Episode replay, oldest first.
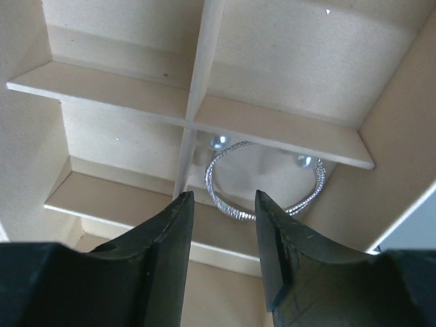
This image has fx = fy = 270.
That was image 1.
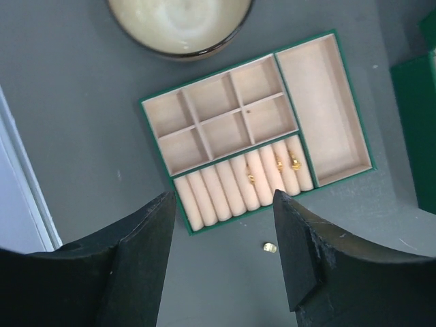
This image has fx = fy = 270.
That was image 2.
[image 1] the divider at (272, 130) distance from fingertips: 5.2 centimeters
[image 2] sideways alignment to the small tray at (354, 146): 14.8 centimeters right
